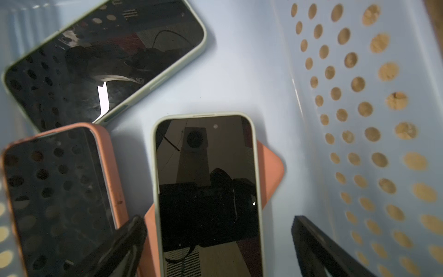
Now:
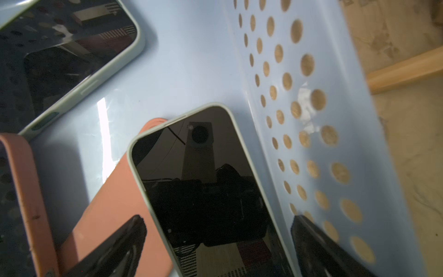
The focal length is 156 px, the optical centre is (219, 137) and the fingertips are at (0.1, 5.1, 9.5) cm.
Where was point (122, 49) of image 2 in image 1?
[188, 48]
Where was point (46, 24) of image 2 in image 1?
[113, 17]
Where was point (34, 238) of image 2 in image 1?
[120, 221]
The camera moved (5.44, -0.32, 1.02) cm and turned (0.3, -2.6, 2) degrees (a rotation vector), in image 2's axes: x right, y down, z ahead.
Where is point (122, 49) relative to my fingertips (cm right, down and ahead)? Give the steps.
Same point in image 1: (188, 48)
Lens distortion: small
Without the rotation = (188, 48) rotated by (-0.3, 2.6, -2) degrees = (192, 51)
Shift in x = 192 - 122 = 70 px
Pixels from centre = 192 - 219 = -27 px
Depth = (focal length · move right - pixels from centre · move ahead) / shift = (156 · 5.44 - (-27) · 1.02) / 70 = (848.64 - (-27.54)) / 70 = 876.18 / 70 = 12.5 cm
Right of the camera ≈ -7.8 cm
Down from the camera ≈ -6.6 cm
From the fingertips = (right, down, depth) - fingertips = (-7.8, -6.6, 12.5) - (0.1, 5.1, 9.5) = (-7.9, -11.7, 3.0) cm
Between the fingers? no
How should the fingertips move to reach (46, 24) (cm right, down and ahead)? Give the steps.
Same point in image 1: (113, 17)
Lens distortion: small
Without the rotation = (113, 17) rotated by (-0.3, 2.6, -2) degrees = (120, 25)
Shift in x = 120 - 46 = 74 px
Pixels from centre = 120 - 219 = -99 px
Depth = (focal length · move right - pixels from centre · move ahead) / shift = (156 · 5.44 - (-99) · 1.02) / 74 = (848.64 - (-100.98)) / 74 = 949.62 / 74 = 12.8 cm
Right of the camera ≈ -14.3 cm
Down from the camera ≈ -8.7 cm
From the fingertips = (right, down, depth) - fingertips = (-14.3, -8.7, 12.8) - (0.1, 5.1, 9.5) = (-14.4, -13.8, 3.3) cm
Between the fingers? no
